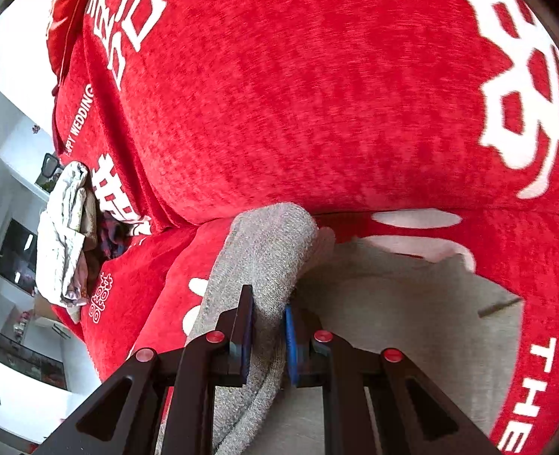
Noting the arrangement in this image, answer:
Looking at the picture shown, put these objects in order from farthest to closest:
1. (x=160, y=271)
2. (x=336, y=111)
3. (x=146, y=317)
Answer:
1. (x=160, y=271)
2. (x=146, y=317)
3. (x=336, y=111)

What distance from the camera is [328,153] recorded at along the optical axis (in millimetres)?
170

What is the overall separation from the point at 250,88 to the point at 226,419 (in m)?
0.212

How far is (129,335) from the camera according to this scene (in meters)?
0.382

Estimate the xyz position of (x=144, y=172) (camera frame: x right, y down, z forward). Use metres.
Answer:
(-0.270, -0.114, 0.399)

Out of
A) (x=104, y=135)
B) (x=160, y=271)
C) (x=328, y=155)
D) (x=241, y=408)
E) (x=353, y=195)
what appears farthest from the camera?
(x=160, y=271)

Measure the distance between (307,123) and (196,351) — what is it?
6.20 inches

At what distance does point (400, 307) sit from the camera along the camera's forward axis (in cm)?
16.1

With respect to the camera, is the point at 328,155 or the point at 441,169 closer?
the point at 441,169

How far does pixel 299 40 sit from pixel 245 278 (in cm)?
15.3

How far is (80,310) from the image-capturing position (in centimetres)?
61.4

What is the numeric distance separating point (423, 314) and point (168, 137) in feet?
1.039

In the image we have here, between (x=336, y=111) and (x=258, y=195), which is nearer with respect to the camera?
(x=336, y=111)

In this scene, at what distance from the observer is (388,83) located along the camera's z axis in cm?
11.0

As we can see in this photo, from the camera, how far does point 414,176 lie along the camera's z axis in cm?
15.4

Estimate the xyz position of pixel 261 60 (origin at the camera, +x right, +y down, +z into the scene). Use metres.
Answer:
(-0.011, -0.121, 0.135)

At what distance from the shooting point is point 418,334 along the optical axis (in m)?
0.140

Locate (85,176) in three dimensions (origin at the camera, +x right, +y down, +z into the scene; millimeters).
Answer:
(-689, -192, 596)

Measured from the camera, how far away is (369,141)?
0.147 metres

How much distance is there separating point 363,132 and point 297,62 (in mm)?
66

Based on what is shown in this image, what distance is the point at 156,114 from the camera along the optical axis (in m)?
0.220

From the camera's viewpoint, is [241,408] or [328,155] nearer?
[241,408]

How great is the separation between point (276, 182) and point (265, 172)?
0.049ft
